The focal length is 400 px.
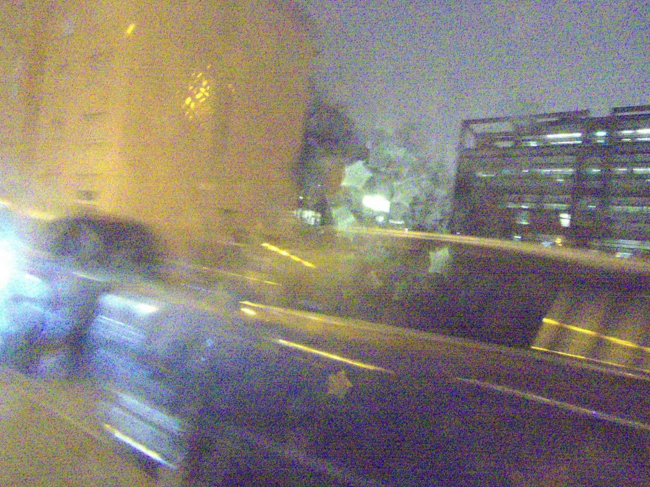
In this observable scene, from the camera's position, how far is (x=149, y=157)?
60.9 ft

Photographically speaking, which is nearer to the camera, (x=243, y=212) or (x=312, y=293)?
(x=312, y=293)

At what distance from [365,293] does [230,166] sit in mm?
21770

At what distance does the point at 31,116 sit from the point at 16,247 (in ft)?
83.5

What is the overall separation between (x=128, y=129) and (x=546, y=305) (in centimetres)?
1923

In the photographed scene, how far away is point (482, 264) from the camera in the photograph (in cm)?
184

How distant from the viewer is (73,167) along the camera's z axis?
64.9 feet

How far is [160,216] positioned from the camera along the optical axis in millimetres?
19257

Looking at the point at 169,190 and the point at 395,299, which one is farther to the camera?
the point at 169,190

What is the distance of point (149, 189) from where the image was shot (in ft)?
61.2

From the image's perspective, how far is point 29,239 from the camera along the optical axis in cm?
387

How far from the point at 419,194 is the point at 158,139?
93.3 feet

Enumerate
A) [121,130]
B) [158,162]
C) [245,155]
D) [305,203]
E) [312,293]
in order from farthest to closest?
[305,203], [245,155], [158,162], [121,130], [312,293]

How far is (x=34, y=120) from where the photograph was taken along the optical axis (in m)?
23.9

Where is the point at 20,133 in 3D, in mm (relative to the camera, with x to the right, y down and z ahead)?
(-17708, -6188, 23577)

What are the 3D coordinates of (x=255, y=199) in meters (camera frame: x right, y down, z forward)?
(-4.21, -2.54, 24.40)

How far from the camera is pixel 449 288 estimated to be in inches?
72.0

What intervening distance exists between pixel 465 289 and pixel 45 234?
3938 mm

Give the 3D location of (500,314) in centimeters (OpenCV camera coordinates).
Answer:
(75, 29, 170)

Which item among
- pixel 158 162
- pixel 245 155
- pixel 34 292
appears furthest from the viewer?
pixel 245 155

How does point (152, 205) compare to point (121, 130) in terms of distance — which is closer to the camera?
point (121, 130)

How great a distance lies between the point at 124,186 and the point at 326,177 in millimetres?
14092

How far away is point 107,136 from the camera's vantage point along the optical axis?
59.5ft
